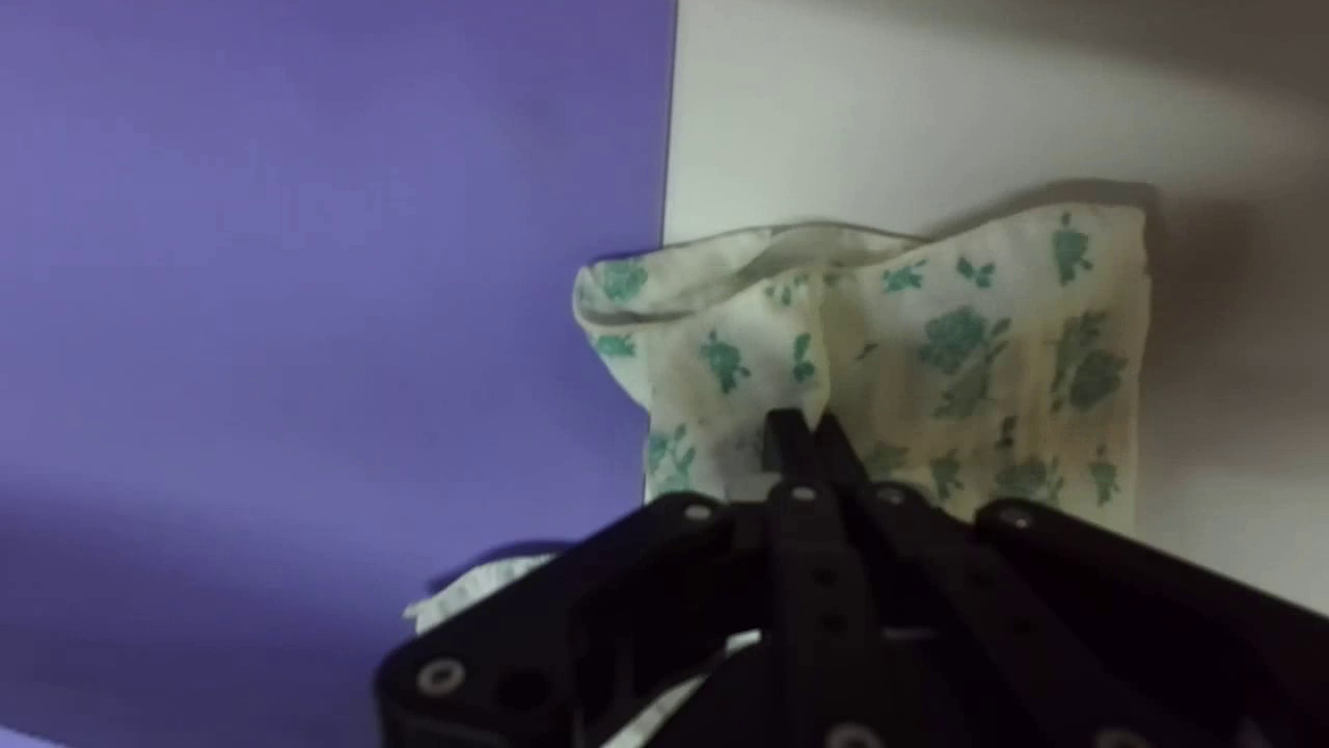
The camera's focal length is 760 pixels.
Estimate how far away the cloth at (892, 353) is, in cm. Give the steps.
Real size ≈ 13.9 cm
Edge pixels: (586, 332), (1138, 371)
Size in the image = √((1138 − 586)² + (371 − 332)²) = 553 px
Distance = focal length × real size ÷ size in the image = 760 × 13.9 ÷ 553 = 19.1 cm
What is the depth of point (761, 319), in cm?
17.8
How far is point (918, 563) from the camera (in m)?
0.103
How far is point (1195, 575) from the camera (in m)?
0.107
